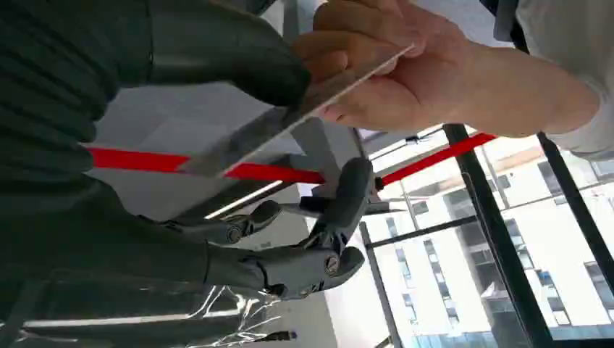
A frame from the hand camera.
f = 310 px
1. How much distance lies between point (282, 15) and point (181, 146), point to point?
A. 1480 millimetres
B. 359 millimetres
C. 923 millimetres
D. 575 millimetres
A. 1480 millimetres
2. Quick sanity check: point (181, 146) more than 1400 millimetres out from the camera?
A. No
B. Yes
B. Yes
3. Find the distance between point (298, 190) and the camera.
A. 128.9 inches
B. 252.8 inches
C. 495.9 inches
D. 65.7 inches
A. 128.9 inches
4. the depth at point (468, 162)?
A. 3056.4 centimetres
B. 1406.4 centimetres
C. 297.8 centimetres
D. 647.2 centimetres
C. 297.8 centimetres
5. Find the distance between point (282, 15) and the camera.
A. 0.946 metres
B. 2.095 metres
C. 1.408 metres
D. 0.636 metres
C. 1.408 metres
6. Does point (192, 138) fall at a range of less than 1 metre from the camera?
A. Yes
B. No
B. No
